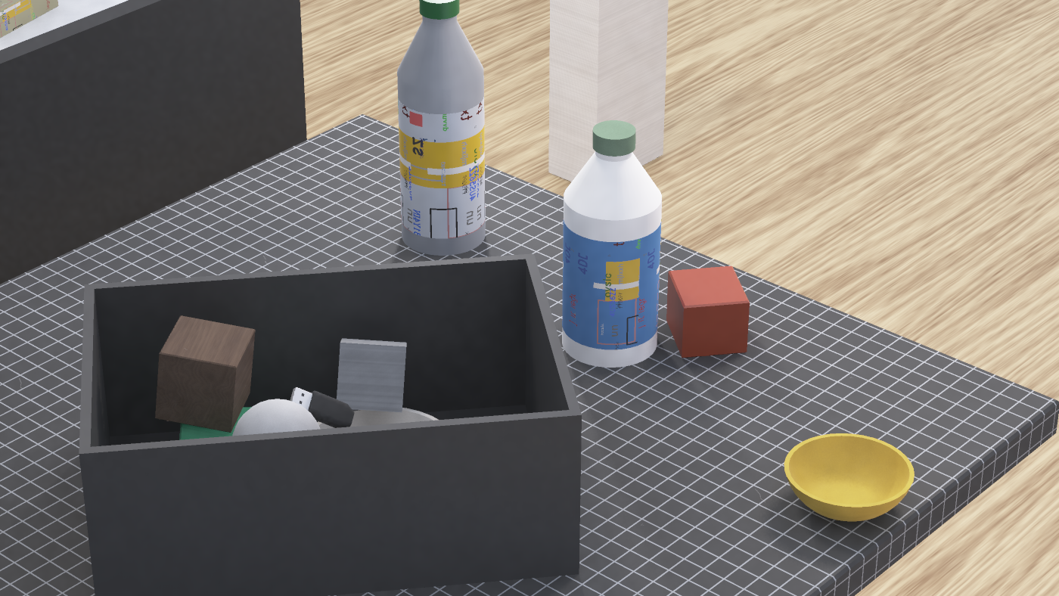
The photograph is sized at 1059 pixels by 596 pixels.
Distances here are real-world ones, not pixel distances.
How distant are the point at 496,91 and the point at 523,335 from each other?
2146mm

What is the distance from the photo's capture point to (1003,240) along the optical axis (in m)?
3.352

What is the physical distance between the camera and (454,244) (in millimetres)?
1855

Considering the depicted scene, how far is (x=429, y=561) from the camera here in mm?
1487

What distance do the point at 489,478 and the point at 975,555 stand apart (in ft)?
4.519

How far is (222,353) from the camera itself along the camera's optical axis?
1.525 metres

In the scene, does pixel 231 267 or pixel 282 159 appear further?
pixel 282 159

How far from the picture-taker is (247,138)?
209.7 cm

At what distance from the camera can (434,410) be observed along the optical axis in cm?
166.2

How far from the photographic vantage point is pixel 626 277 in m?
1.682

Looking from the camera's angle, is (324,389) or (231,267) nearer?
(324,389)

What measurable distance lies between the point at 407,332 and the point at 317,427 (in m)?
0.160

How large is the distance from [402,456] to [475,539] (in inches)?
3.13

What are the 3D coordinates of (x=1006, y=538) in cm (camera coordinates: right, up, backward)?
(54.7, -27.6, -274.8)

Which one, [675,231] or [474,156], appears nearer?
[474,156]

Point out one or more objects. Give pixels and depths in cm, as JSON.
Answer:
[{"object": "bowl", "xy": [849, 476], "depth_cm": 159.3}, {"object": "cube", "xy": [204, 374], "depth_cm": 151.9}]

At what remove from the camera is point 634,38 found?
3.408 metres

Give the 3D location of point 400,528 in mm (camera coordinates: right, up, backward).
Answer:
(-79, -141, -1471)
